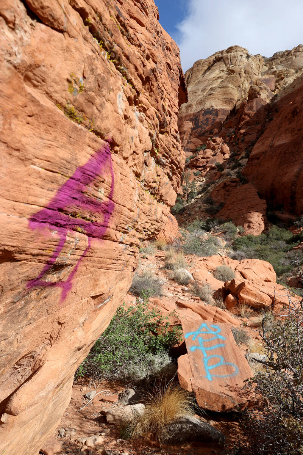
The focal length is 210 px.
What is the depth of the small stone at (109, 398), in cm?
303.1
